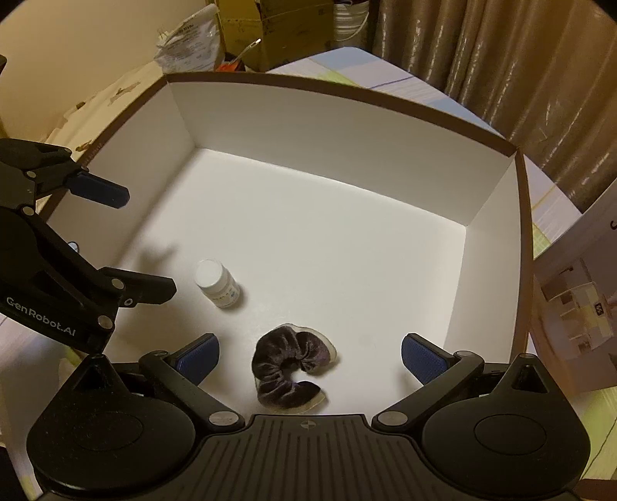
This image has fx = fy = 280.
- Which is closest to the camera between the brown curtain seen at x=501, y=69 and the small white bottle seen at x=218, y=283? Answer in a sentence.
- Between the brown curtain seen at x=501, y=69 and the small white bottle seen at x=218, y=283, the one that comes first in depth is the small white bottle.
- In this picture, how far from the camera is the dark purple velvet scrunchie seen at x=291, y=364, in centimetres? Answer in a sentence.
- The depth at the dark purple velvet scrunchie seen at x=291, y=364 is 21.6 cm.
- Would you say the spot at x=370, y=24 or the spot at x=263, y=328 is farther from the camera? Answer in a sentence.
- Of the two, the spot at x=370, y=24 and the spot at x=263, y=328, the farther is the spot at x=370, y=24.
